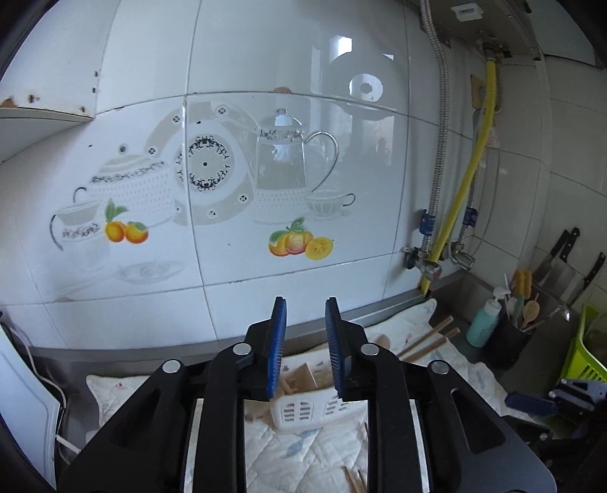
Input: Range to pixel [293, 347]?
Output: The depth is 38.2 cm.
Input: Find the distance between pixel [281, 118] and the camera.
Output: Approximately 25.7 cm.
Input: distance pixel [386, 60] and pixel [392, 117]
Output: Roughly 10.1 cm.
Input: What distance separates pixel [445, 93] from the camera?
Output: About 26.1 cm from the camera.
Input: Distance of pixel [288, 270] from the lens?
Output: Depth: 34.8 cm.
Input: Measure the straight-line distance from pixel [283, 229] to pixel [288, 270].
Output: Close to 6.7 cm.
